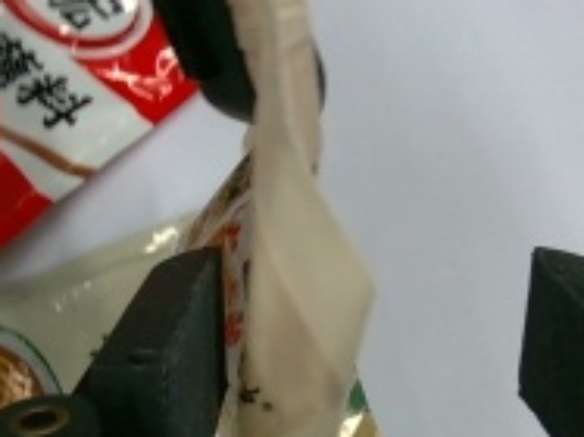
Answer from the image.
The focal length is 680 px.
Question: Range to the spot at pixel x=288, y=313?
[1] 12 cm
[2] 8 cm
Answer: 1

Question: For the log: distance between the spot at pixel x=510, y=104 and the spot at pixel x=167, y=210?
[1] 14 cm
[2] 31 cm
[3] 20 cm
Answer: 3

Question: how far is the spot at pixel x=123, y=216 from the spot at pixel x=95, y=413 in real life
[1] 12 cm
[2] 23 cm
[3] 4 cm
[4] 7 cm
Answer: 2

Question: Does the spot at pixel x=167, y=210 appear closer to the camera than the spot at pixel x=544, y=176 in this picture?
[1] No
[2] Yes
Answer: 2

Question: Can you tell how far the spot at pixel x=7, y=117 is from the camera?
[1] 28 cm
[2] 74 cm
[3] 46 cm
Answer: 1

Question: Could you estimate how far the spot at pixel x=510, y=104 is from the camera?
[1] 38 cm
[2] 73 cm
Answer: 1

